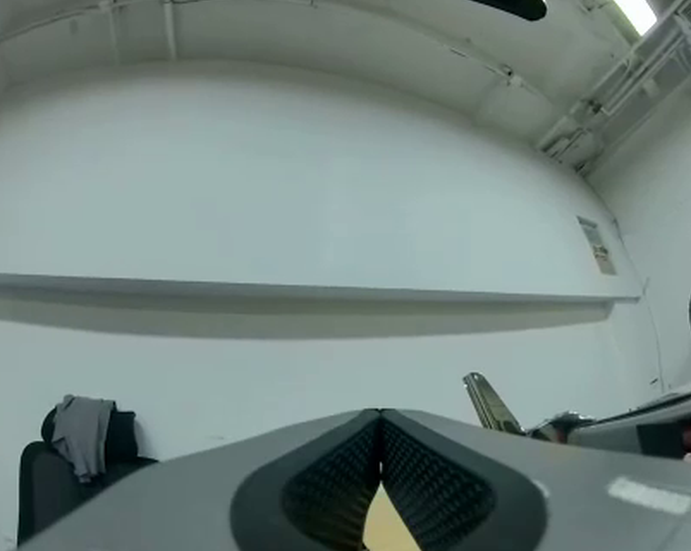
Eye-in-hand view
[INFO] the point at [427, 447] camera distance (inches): 2.8
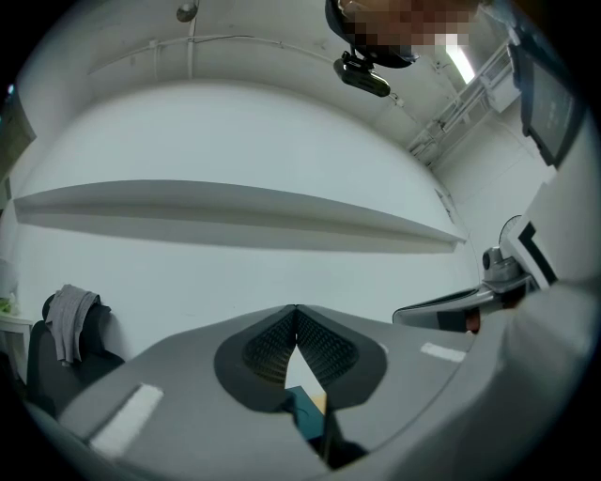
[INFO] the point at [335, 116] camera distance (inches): 43.4
